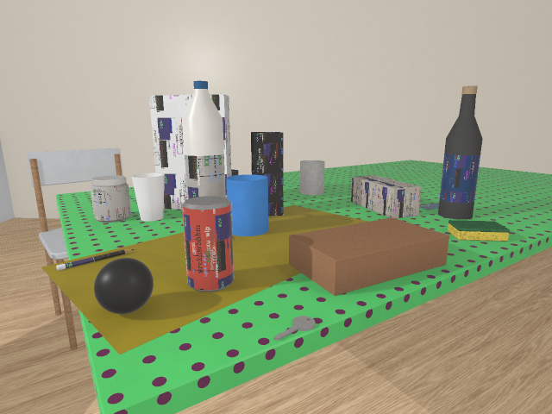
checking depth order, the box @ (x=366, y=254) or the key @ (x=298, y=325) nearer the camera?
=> the key
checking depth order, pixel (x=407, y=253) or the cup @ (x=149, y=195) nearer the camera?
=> pixel (x=407, y=253)
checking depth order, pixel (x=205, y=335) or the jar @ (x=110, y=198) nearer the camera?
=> pixel (x=205, y=335)
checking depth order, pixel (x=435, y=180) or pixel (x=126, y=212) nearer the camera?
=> pixel (x=126, y=212)
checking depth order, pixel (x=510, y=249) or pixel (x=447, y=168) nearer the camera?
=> pixel (x=510, y=249)
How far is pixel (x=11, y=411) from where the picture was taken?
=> roughly 124.6cm
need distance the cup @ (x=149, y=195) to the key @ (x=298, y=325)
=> roughly 54.5cm
